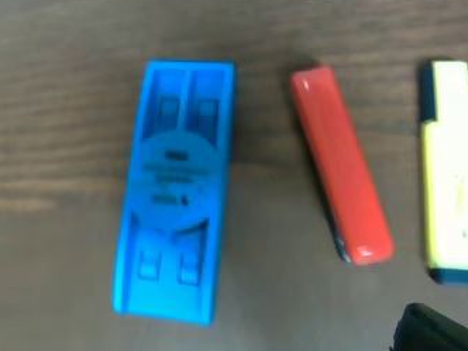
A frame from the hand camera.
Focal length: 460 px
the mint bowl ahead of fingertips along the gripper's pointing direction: No mint bowl visible
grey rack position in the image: Not in this picture
blue plastic block pixel: 176,188
